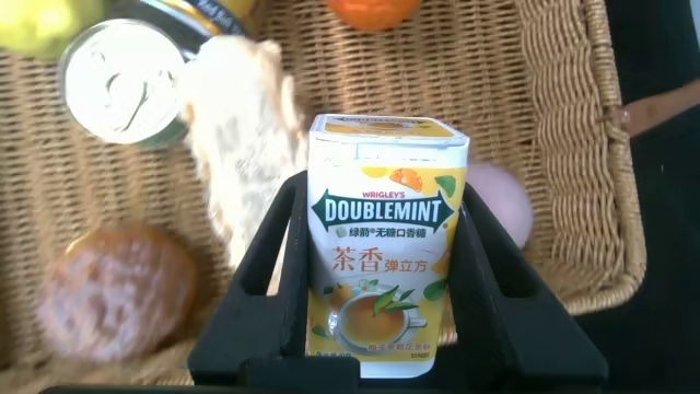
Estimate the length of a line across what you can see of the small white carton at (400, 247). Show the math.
Actual size ≈ 4.3 cm
Opposite edges: (312, 244), (451, 250)
Size in the image = √((451 − 312)² + (250 − 244)²) = 139 px
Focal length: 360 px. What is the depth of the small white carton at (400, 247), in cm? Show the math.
Distance from the camera = focal length × actual size ÷ size in the image = 360 × 4.3 ÷ 139 = 11.1 cm
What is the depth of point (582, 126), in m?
0.216
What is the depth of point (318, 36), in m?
0.237
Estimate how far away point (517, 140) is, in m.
0.254
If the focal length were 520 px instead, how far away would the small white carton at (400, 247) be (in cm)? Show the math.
Distance from the camera = focal length × actual size ÷ size in the image = 520 × 4.3 ÷ 139 = 16.1 cm
